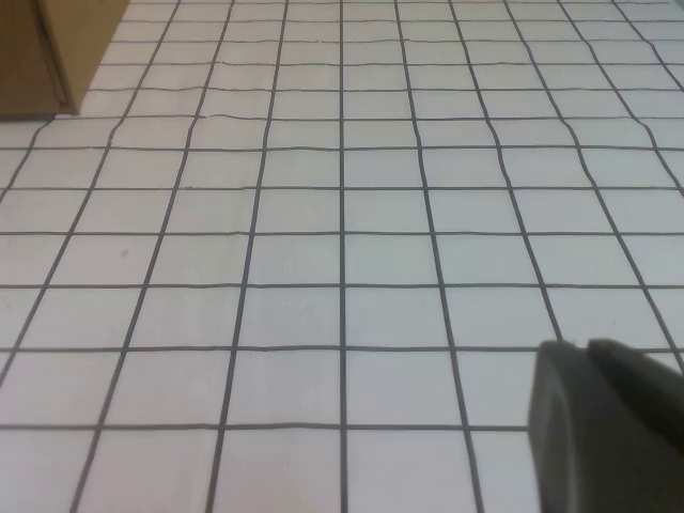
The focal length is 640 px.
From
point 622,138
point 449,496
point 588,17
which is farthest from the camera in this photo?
point 588,17

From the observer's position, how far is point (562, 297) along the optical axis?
1.015 ft

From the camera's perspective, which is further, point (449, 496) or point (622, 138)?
point (622, 138)

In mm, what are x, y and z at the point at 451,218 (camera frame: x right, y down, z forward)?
(65, -25, 354)

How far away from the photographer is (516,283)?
0.32 metres

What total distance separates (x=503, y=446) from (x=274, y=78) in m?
0.33

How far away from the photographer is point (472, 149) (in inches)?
15.94

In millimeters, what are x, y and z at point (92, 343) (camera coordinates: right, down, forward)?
(-107, 36, 290)

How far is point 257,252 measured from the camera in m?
0.33

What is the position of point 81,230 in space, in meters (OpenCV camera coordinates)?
(-0.135, -0.018, 0.348)

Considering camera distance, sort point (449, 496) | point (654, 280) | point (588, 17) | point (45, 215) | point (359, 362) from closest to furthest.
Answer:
point (449, 496) < point (359, 362) < point (654, 280) < point (45, 215) < point (588, 17)

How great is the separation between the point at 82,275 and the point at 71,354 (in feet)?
0.17

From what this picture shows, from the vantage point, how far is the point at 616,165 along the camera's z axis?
391 mm

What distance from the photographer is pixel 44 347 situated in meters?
0.29

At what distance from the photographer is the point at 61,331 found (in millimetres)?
295

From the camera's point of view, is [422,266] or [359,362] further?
[422,266]

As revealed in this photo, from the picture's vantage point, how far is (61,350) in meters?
0.29

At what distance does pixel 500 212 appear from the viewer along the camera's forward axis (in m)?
0.36

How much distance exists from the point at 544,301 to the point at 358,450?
120 millimetres

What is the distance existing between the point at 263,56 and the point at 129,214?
0.21 meters

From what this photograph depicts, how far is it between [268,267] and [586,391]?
24.9 centimetres

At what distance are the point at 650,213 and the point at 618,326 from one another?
94 mm

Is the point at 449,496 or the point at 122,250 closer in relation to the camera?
the point at 449,496
